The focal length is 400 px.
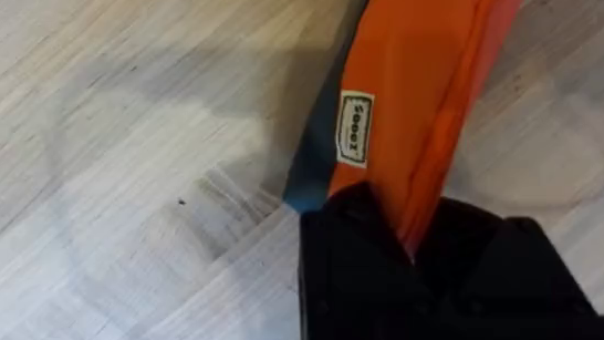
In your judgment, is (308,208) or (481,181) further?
(481,181)

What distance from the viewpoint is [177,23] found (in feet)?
0.81

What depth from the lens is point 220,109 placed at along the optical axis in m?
0.25

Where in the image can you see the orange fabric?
(430, 73)

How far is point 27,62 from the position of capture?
9.22 inches

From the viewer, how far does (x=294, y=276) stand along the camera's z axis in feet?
0.88

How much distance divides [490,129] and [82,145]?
0.863ft

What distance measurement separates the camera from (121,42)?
0.792ft

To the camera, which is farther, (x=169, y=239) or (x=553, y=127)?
(x=553, y=127)

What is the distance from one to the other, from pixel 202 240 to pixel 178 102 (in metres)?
0.09

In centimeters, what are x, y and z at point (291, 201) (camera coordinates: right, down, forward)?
(-0.7, 2.0, 26.0)

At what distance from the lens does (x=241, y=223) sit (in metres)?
0.26

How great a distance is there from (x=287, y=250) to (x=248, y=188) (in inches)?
1.92

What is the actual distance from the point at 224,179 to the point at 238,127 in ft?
0.11

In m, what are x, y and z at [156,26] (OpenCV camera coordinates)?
(-0.088, -0.087, 0.244)

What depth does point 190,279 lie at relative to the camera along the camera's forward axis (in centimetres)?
25.7

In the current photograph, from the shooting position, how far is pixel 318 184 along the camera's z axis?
25.4 centimetres
